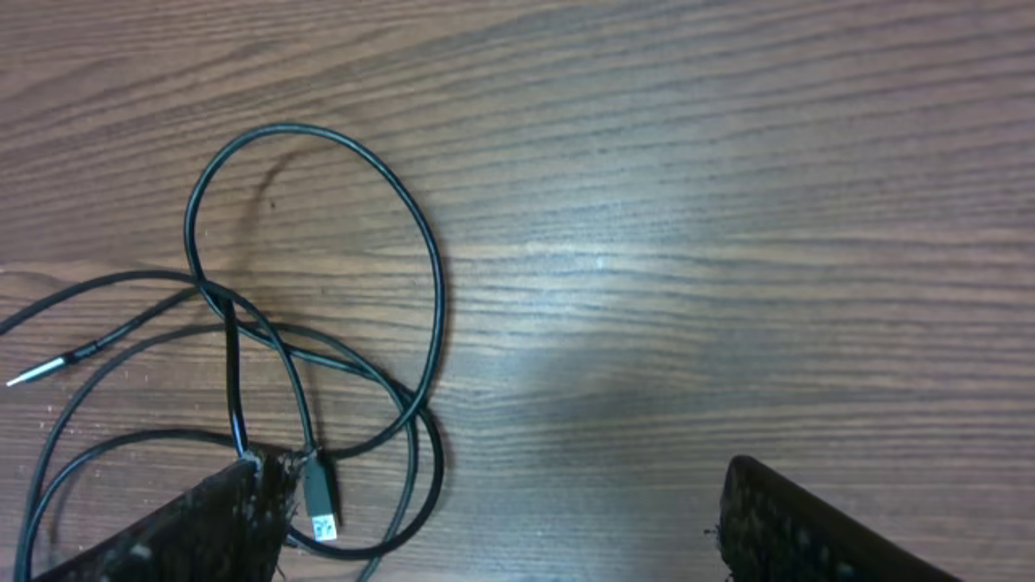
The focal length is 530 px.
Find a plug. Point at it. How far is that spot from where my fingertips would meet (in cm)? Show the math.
Where the fingertips would meet: pixel (512, 481), depth ≈ 9.5 cm
Plug: pixel (317, 476), depth ≈ 26.5 cm
Ahead = object depth - fingertip depth = 26.5 - 9.5 = 17.0 cm
Right of the fingertips ≈ -9.9 cm
Down from the fingertips ≈ 6.1 cm
Distance = √(ahead² + right² + down²) = √(17.0² + (-9.9)² + 6.1²) = 20.6 cm
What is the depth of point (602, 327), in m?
0.253
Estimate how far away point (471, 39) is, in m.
0.270
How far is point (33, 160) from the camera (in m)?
0.309
